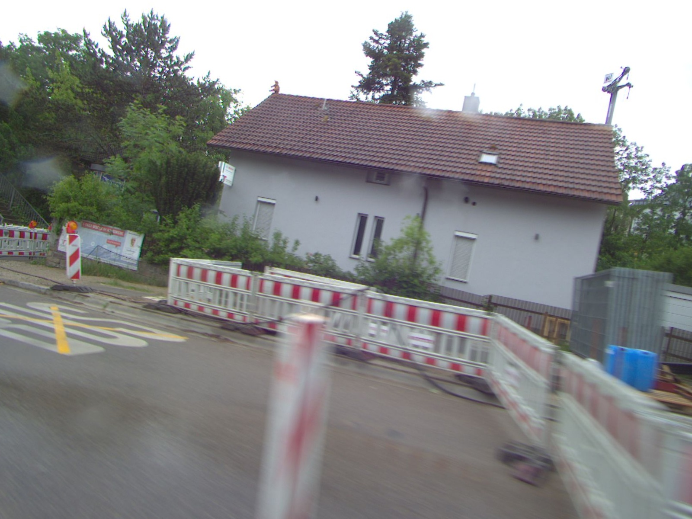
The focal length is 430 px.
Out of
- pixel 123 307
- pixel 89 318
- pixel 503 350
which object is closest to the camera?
pixel 503 350

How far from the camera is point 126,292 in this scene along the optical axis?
11093mm

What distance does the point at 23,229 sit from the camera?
57.1 feet

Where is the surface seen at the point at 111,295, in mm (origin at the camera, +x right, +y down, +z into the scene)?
(-5611, 830, 10439)

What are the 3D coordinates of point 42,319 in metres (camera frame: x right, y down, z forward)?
(-5.19, 1.00, 7.49)

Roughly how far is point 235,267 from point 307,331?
5.70 metres

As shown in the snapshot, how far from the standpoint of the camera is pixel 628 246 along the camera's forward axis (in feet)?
126

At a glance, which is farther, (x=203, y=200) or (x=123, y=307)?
(x=203, y=200)

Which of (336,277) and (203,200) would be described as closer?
(336,277)

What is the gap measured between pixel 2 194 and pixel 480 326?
2397 cm

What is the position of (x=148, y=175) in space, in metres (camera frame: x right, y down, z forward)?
(-6.74, -2.75, 14.89)

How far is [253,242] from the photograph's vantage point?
540 inches

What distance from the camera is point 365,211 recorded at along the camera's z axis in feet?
48.2

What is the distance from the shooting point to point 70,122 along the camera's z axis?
24.0 meters

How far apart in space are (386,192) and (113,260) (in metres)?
9.36

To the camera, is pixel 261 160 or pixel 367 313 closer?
pixel 367 313

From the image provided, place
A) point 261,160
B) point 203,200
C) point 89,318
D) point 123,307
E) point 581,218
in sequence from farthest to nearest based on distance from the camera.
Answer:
point 261,160 → point 203,200 → point 581,218 → point 123,307 → point 89,318

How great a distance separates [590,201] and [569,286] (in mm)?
2420

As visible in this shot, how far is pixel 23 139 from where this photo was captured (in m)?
22.3

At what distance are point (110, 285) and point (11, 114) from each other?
51.7 feet

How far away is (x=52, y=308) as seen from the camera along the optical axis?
861cm

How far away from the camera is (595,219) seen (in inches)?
486

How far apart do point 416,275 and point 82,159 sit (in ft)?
79.7
